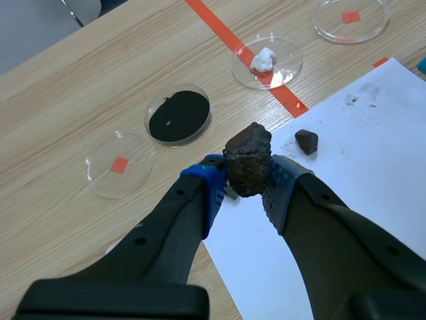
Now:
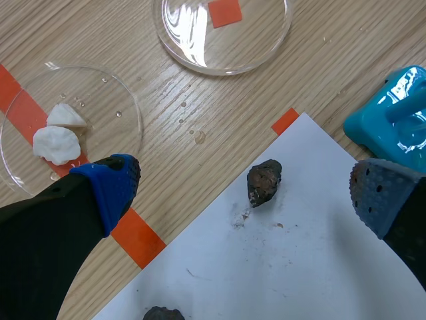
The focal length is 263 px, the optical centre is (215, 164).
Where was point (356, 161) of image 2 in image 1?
[424, 81]
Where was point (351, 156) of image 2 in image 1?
[421, 79]
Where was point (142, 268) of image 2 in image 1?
[295, 117]
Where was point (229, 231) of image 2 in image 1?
[344, 106]
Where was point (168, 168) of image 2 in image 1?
[313, 78]
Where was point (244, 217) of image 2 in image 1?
[353, 101]
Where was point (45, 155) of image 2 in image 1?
[257, 66]
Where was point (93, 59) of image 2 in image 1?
[280, 35]
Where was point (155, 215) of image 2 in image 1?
[304, 97]
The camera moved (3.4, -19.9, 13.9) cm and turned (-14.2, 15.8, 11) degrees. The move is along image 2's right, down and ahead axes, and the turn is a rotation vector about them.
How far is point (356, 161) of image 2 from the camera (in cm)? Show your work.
Same point in image 1: (424, 81)
Lens distortion: small
Without the rotation = (424, 81) rotated by (14.2, -15.8, -11) degrees = (319, -10)
Shift in y = -10 - 161 = -171 px
Pixels from centre = -10 - 164 = -174 px
Depth = (focal length * move down - pixels from centre * move ahead) / shift = (263 * (-19.9) - (-174) * 13.9) / (-171) = (-5233.7 - (-2418.6)) / (-171) = -2815.1 / (-171) = 16.5 cm
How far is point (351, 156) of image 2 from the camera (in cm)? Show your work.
Same point in image 1: (421, 79)
Lens distortion: small
Without the rotation = (421, 79) rotated by (14.2, -15.8, -11) degrees = (316, -12)
Shift in y = -12 - 156 = -168 px
Pixels from centre = -12 - 164 = -176 px
Depth = (focal length * move down - pixels from centre * move ahead) / shift = (263 * (-19.9) - (-176) * 13.9) / (-168) = (-5233.7 - (-2446.4)) / (-168) = -2787.3 / (-168) = 16.6 cm
